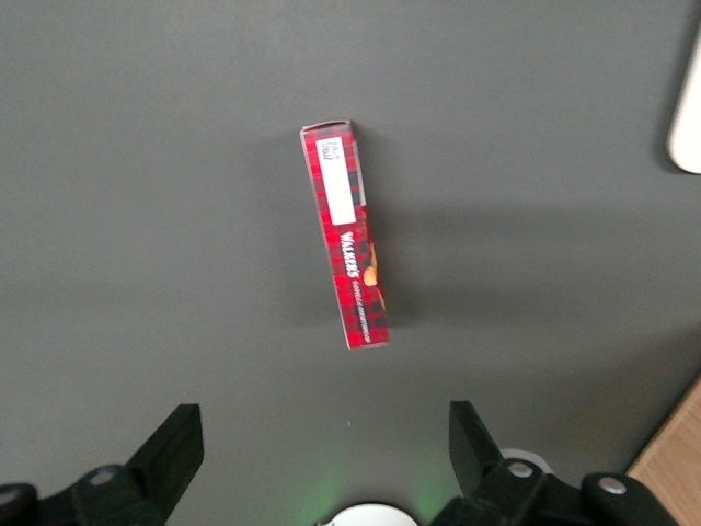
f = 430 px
Q1. From this photo, how wide is the box at x=326, y=141?
A1. Somewhere near 1.6 inches.

Q2. depth of the box at x=326, y=141
A2. Maybe 13.7 inches.

Q3. Actual length of the box at x=326, y=141, please.
A3. Best guess, 8.4 inches.

